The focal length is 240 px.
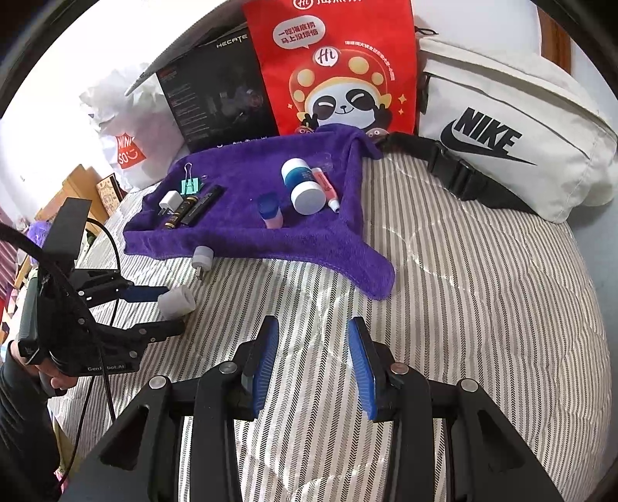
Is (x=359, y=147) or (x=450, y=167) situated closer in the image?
(x=450, y=167)

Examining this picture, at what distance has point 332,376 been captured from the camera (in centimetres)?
16.2

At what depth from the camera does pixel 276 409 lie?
0.152 meters

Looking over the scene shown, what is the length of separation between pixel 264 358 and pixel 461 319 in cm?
16.3

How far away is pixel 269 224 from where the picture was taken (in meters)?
0.241

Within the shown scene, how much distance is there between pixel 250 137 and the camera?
0.384 metres

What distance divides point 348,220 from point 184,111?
1.316ft

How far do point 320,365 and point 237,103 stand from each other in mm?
409

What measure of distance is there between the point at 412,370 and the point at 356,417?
96 mm

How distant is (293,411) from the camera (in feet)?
0.490

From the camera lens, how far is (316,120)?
32.1 centimetres

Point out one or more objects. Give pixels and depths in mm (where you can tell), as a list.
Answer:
- black box (216, 101): 323 mm
- thin tube (326, 185)
- white Nike bag (513, 128)
- red panda bag (332, 66): 248 mm
- white shopping bag (128, 128)

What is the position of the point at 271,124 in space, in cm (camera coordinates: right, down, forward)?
(-7.3, -24.0, 35.8)

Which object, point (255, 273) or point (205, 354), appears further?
point (255, 273)

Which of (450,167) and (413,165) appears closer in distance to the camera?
(450,167)

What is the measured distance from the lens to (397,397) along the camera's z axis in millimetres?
67

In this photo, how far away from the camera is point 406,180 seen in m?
0.279

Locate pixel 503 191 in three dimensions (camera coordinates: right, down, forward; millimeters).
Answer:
(231, -87, 212)
